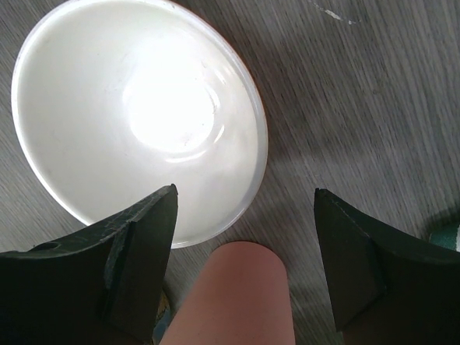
the bowl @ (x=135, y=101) depth along approach from the gripper tips (mm): 54
the bowl offset from gripper (L/R) (mm; count right as positive): -63
